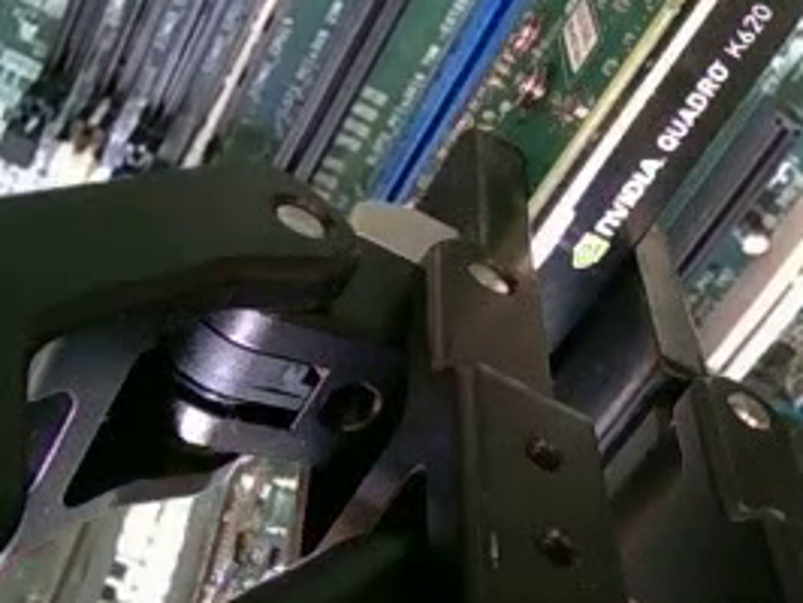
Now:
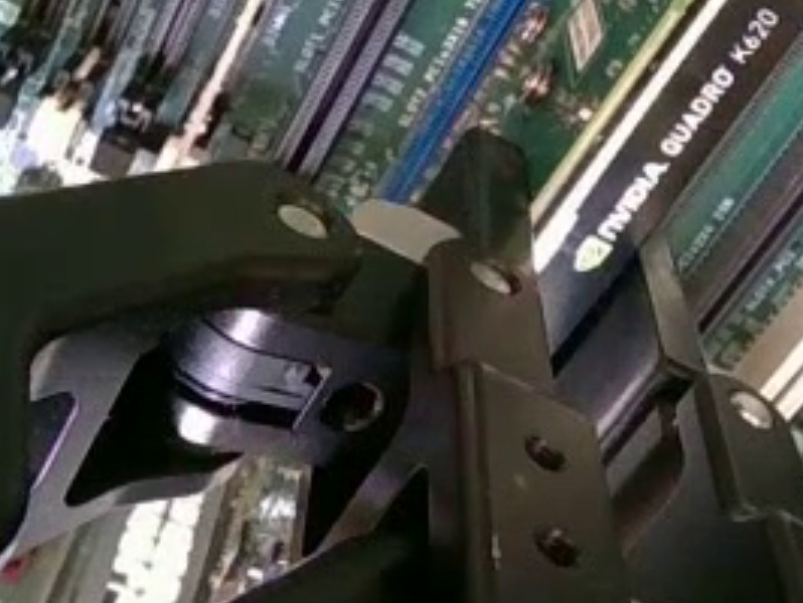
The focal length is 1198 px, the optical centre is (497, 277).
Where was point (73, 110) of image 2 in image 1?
[87, 152]
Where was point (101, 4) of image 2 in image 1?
[110, 62]
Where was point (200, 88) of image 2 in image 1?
[195, 133]
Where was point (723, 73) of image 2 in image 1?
moved
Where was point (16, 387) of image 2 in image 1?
on the gripper
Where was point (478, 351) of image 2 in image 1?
on the gripper
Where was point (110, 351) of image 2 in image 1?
on the gripper
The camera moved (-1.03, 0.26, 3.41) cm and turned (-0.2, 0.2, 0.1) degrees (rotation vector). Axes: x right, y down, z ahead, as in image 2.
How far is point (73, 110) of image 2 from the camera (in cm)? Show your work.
Same point in image 1: (87, 152)
Lens distortion: small
Corrected for the turn = (87, 152) rotated by (0.2, -0.2, -0.1) degrees = (82, 148)
Shift in y = 148 - 110 = 38 px
Pixels from centre = 148 - 277 = -129 px
Depth = (focal length * move down - pixels from centre * move ahead) / shift = (1198 * 0.26 - (-129) * 3.41) / 38 = (311.48 - (-439.89)) / 38 = 751.37 / 38 = 19.8 cm
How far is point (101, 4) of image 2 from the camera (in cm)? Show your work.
Same point in image 1: (110, 62)
Lens distortion: small
Corrected for the turn = (110, 62) rotated by (0.2, -0.2, -0.1) degrees = (105, 58)
Shift in y = 58 - 4 = 54 px
Pixels from centre = 58 - 277 = -219 px
Depth = (focal length * move down - pixels from centre * move ahead) / shift = (1198 * 0.26 - (-219) * 3.41) / 54 = (311.48 - (-746.79)) / 54 = 1058.27 / 54 = 19.6 cm
